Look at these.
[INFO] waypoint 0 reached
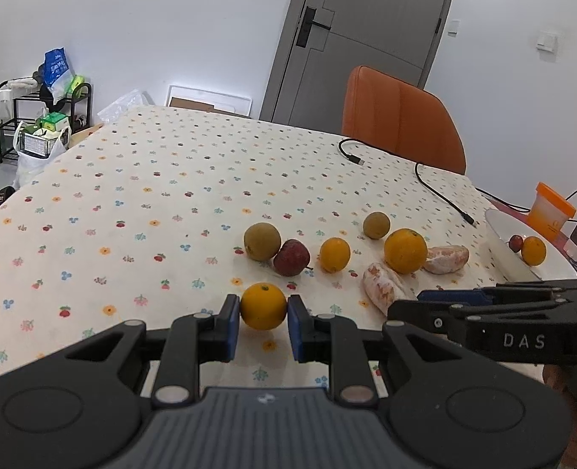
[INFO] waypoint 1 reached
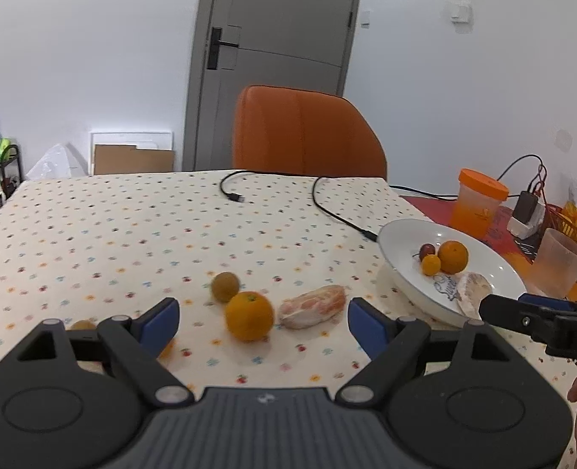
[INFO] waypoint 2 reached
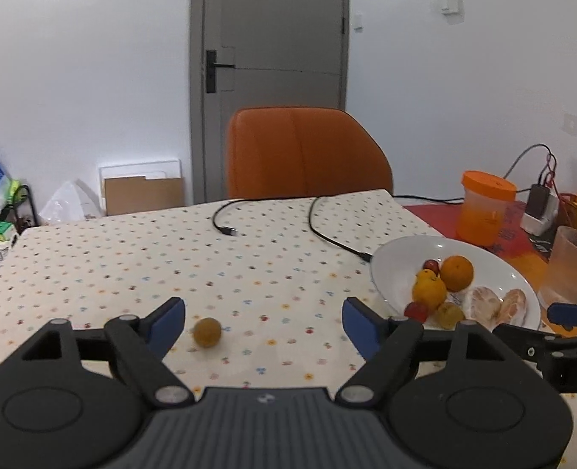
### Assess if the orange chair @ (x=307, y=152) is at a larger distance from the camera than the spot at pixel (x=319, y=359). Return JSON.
{"result": true}

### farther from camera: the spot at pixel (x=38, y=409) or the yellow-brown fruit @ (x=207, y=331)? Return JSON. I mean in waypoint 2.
{"result": "yellow-brown fruit @ (x=207, y=331)"}

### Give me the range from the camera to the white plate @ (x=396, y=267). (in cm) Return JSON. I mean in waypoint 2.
{"result_cm": 35.2}

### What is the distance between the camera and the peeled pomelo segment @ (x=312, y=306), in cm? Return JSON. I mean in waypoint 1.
{"result_cm": 25.7}

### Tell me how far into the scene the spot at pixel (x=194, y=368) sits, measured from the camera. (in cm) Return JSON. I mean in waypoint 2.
{"result_cm": 23.7}

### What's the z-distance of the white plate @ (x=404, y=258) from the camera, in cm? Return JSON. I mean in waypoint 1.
{"result_cm": 37.0}

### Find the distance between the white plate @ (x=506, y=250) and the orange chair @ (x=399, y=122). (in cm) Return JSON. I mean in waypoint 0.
{"result_cm": 54.9}

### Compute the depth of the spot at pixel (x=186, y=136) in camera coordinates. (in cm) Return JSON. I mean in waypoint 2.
{"result_cm": 156.8}

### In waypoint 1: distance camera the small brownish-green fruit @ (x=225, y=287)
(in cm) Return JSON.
{"result_cm": 26.4}

